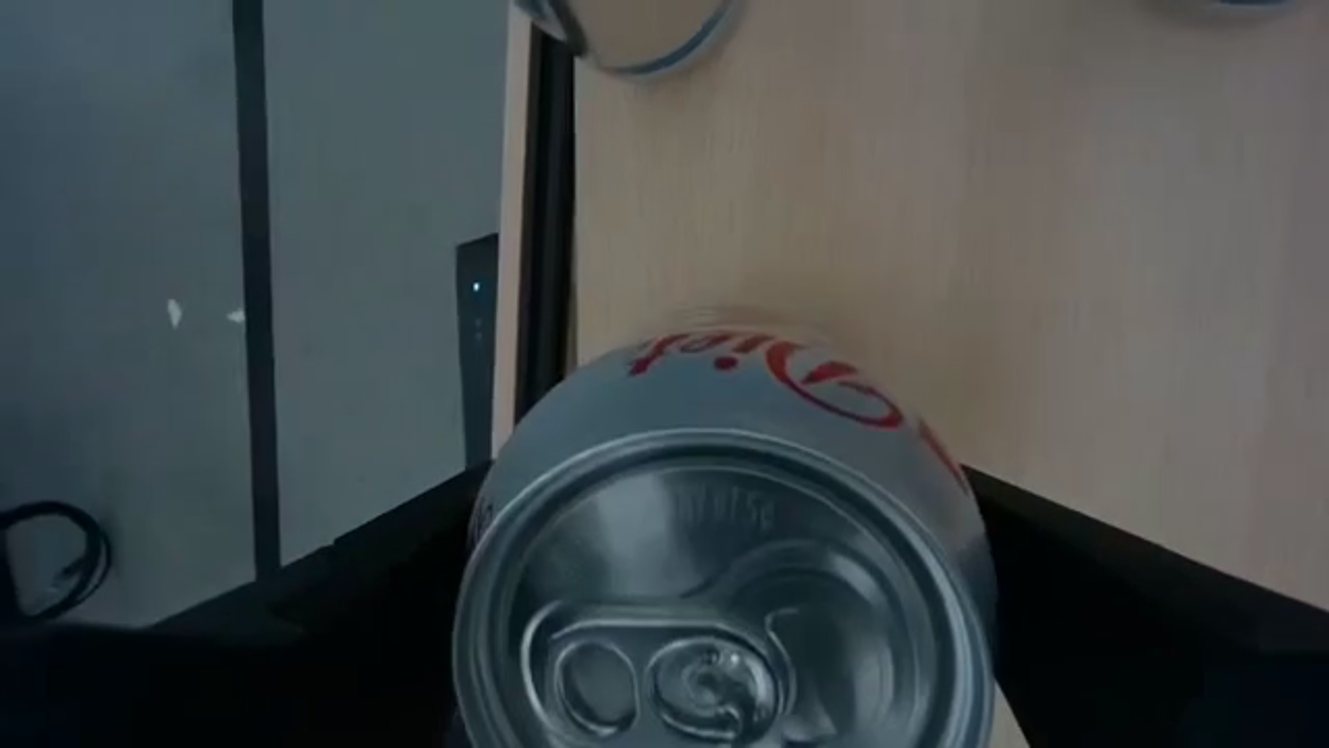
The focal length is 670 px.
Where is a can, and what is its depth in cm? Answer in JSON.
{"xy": [731, 582], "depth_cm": 7.5}
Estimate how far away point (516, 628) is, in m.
0.079
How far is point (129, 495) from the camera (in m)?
1.550
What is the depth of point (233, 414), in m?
1.434
